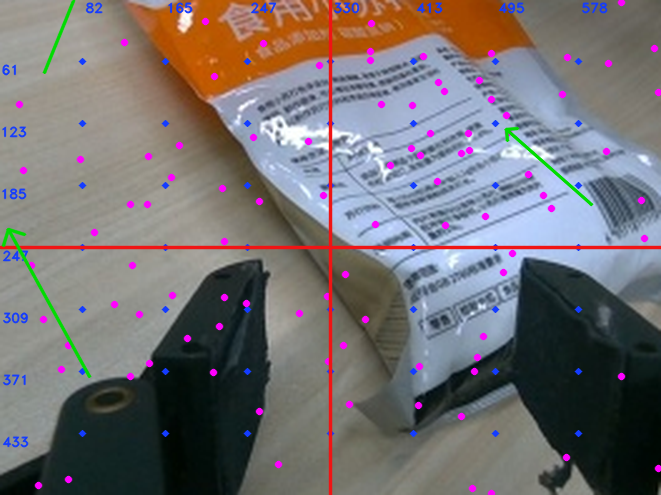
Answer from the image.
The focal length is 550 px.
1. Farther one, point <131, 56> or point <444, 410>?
point <131, 56>
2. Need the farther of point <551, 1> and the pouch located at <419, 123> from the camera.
point <551, 1>
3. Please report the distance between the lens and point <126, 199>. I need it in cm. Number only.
13.8
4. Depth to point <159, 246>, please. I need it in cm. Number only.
13.3
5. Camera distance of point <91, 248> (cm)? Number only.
12.8
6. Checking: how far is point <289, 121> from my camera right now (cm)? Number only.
14.7
